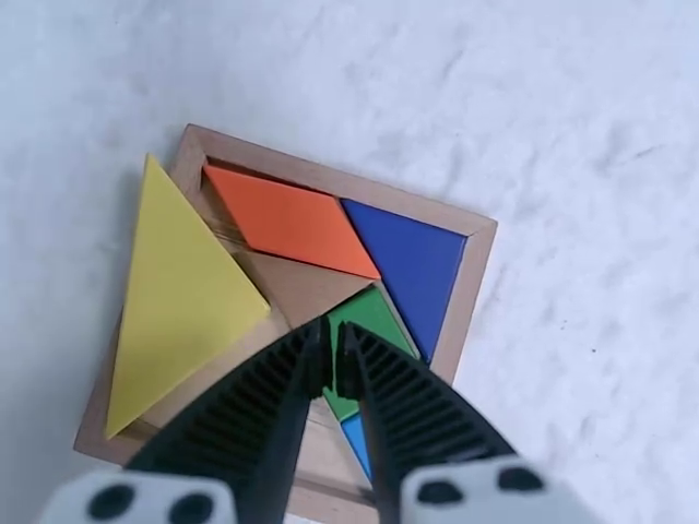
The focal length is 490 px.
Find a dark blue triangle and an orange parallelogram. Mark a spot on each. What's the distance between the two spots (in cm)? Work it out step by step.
Dark blue triangle: pixel (421, 269), depth ≈ 18.5 cm
Orange parallelogram: pixel (293, 224), depth ≈ 18.3 cm
Gap across the image ≈ 5.0 cm
Depth gap = 18.5 - 18.3 = 0.2 cm
Straight-line distance = sqrt(gap across the image^2 + depth gap^2) = sqrt(5.0^2 + 0.2^2) = 5.0 cm
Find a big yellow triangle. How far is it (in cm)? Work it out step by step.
Pixel: (180, 295)
Edge pixels: (125, 295), (267, 317)
Size in the image = sqrt((267 - 125)^2 + (317 - 295)^2) = 144 px
True size ≈ 4.9 cm
Depth = focal length * true size / size in the image = 490 * 4.9 / 144 = 16.7 cm
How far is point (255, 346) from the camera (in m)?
0.186
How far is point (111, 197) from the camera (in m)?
0.189
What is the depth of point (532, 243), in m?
0.194
